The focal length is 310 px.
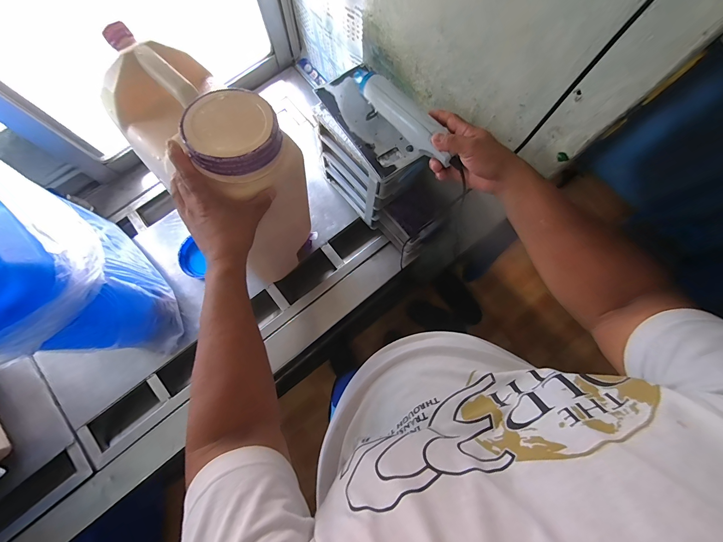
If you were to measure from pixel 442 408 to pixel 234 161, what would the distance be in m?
0.368

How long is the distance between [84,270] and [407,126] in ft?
1.864

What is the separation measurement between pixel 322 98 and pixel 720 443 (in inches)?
27.43

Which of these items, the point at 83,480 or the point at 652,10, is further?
the point at 83,480

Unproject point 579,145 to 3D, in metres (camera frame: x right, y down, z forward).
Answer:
(0.282, -0.163, 0.400)

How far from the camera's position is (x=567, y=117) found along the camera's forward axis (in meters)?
0.386

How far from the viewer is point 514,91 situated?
41.9cm

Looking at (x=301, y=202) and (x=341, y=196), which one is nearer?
(x=301, y=202)

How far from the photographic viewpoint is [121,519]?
102.4 cm

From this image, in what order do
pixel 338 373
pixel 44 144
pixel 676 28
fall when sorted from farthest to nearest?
1. pixel 338 373
2. pixel 44 144
3. pixel 676 28

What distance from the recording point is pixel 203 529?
0.723ft

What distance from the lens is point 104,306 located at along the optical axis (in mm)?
559

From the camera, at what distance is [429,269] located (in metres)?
1.395

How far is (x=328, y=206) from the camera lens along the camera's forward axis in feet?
2.828

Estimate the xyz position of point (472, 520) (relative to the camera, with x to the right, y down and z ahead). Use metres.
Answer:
(0.065, 0.145, 0.180)

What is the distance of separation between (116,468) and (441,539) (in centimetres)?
89.9

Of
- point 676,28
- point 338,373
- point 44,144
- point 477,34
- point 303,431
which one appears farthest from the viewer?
point 338,373

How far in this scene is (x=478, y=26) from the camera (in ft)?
1.320

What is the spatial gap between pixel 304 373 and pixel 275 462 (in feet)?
3.655

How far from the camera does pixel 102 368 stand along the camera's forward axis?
0.788 meters

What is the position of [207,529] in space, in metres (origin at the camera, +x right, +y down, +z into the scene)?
(-0.109, 0.184, 0.219)

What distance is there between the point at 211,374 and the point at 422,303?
123.1 cm

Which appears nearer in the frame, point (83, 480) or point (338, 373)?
point (83, 480)
